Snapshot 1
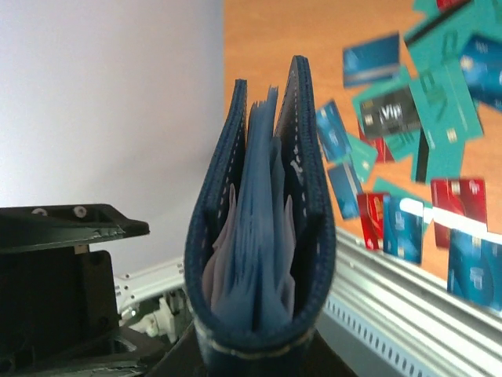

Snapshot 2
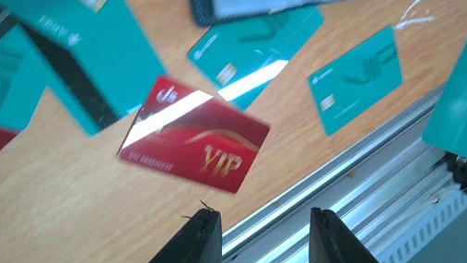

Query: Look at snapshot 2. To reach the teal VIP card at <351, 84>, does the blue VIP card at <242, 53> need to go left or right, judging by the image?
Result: right
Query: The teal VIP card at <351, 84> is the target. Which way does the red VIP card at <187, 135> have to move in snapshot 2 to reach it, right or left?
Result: right
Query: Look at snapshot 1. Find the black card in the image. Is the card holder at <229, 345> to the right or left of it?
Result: left
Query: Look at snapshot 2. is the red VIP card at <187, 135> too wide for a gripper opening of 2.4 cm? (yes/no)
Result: yes
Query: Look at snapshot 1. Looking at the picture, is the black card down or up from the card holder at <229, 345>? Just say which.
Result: up
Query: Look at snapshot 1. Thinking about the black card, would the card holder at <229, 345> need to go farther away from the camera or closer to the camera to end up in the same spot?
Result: farther
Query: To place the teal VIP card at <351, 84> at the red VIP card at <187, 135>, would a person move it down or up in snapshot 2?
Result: down
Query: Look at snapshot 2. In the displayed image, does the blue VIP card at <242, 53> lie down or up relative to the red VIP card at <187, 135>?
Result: up
